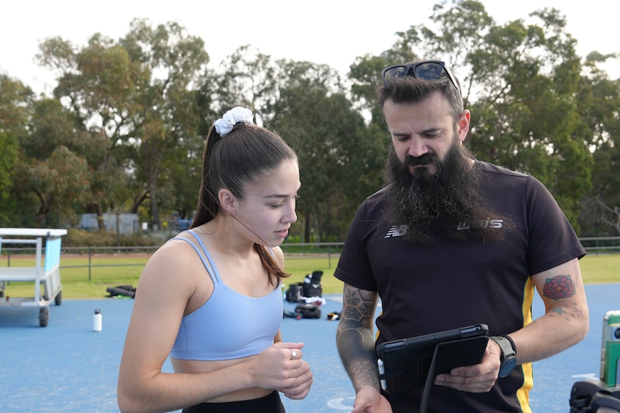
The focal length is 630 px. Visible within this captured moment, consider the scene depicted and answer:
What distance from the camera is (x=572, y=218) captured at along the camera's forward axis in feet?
140

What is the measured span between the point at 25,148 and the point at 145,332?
4086 cm

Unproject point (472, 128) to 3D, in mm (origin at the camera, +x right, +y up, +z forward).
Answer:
(10201, 4864, 39219)

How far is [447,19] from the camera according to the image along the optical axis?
131 ft

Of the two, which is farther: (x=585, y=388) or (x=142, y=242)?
(x=142, y=242)

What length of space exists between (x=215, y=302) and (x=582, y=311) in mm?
1400

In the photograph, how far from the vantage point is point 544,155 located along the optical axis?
39031 millimetres

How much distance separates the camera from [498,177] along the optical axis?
258cm

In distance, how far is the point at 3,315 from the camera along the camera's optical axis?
38.8 ft

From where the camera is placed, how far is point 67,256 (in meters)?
28.9

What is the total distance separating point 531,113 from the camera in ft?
130

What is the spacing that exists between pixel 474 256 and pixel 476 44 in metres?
40.4

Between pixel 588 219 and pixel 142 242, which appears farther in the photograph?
pixel 588 219

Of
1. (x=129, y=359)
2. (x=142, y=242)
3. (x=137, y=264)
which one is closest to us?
(x=129, y=359)

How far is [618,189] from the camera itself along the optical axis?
162 feet

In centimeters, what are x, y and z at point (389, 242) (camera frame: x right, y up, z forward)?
(33, -15, 258)

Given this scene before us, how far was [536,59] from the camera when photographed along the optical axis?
40531 millimetres

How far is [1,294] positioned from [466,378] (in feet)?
41.8

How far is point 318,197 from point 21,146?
63.6 ft

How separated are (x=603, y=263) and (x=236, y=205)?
79.6ft

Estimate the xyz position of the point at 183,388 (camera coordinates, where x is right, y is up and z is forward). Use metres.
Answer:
(-0.42, -0.61, 2.10)

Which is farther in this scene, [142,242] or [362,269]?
[142,242]

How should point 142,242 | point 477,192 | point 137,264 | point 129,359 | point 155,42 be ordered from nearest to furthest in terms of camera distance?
point 129,359 → point 477,192 → point 137,264 → point 142,242 → point 155,42
